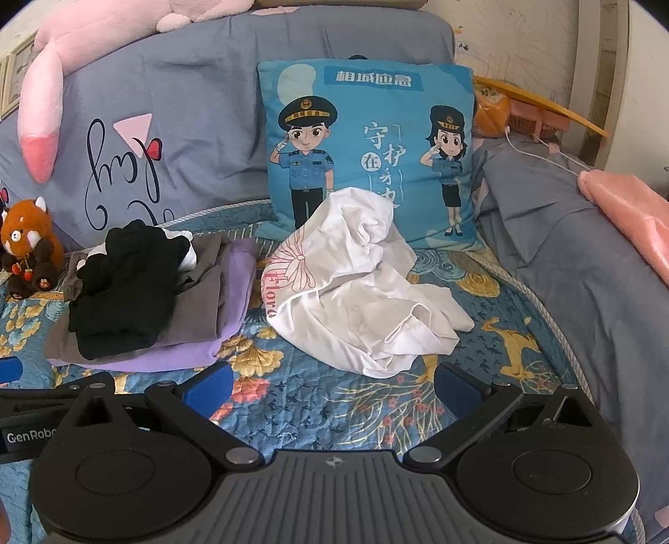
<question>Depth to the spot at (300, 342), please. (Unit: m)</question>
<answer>0.367 m</answer>
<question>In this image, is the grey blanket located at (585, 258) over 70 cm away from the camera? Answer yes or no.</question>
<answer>no</answer>
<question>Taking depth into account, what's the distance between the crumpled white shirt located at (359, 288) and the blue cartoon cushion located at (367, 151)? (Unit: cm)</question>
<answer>24.0 cm</answer>
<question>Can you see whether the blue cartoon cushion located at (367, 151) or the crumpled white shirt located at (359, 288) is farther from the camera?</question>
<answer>the blue cartoon cushion</answer>
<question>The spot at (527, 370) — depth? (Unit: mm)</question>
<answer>339 mm</answer>
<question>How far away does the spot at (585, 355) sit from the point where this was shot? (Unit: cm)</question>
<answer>30.9 cm</answer>
